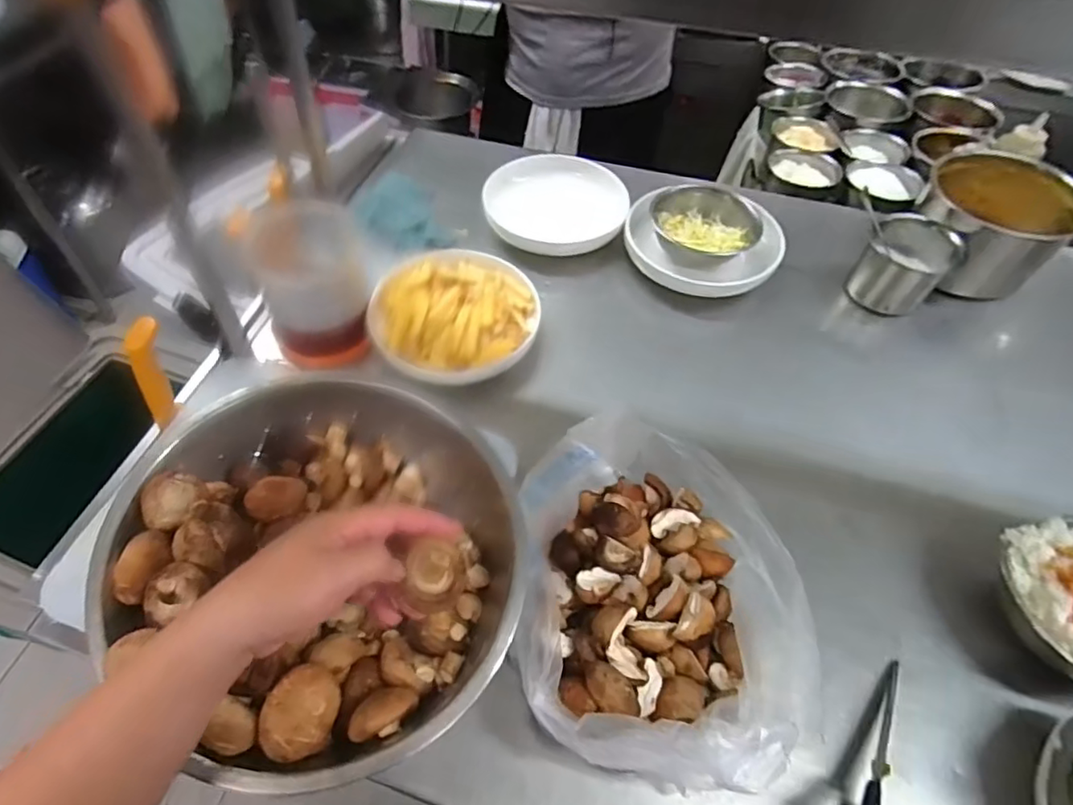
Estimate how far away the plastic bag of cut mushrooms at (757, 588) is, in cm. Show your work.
Endpoints: (669, 435), (669, 790)
Real span ≈ 31.7 cm
Span in pixels = 790 - 435 = 355 px
Focal length ≈ 570 px
Depth = focal length × real span / span in pixels = 570 × 31.7 / 355 = 50.9 cm
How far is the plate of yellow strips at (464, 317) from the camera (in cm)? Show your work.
Endpoints: (366, 317), (541, 317)
Real span ≈ 23.2 cm
Span in pixels = 541 - 366 = 175 px
Depth = focal length × real span / span in pixels = 570 × 23.2 / 175 = 75.6 cm
